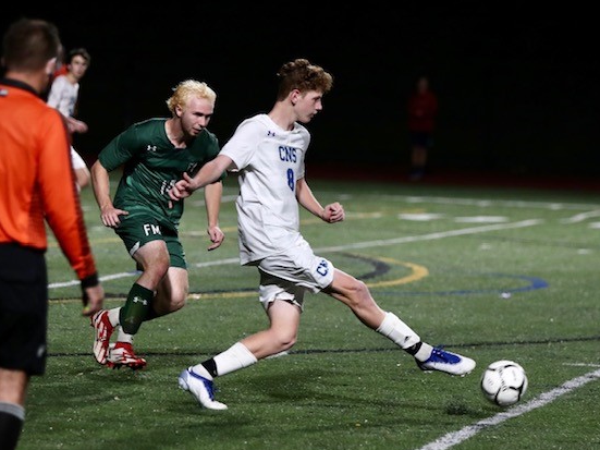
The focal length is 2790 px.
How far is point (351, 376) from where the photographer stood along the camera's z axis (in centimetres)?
1727

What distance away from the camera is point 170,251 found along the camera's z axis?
58.9 ft

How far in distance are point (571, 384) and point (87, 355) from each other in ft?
11.1

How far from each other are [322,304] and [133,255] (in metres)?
6.37

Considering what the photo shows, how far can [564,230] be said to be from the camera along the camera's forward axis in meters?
38.8

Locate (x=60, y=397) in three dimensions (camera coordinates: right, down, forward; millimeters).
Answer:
(-1341, 963, 15612)

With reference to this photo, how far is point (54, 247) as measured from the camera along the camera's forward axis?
102 feet

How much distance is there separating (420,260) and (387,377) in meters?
13.4

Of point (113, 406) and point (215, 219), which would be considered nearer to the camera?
point (113, 406)

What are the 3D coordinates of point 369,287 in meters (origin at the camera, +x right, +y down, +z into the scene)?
(0.65, 0.58, 26.00)

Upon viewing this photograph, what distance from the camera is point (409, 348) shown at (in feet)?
51.7

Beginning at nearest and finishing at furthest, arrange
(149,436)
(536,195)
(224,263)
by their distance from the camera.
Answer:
(149,436) → (224,263) → (536,195)

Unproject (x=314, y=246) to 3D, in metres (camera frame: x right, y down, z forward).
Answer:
(0.17, 0.26, 33.06)

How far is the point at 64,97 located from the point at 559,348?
59.0 feet

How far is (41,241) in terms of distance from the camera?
35.4 ft

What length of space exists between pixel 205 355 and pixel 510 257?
13441mm

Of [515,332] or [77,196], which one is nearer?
[77,196]

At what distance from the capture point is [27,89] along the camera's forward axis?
10684 millimetres

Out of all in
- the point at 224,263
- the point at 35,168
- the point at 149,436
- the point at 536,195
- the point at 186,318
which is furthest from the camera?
the point at 536,195

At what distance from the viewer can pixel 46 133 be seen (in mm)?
10473

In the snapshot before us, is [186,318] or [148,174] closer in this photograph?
[148,174]

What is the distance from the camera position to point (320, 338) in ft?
66.3

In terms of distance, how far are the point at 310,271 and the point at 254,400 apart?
92cm
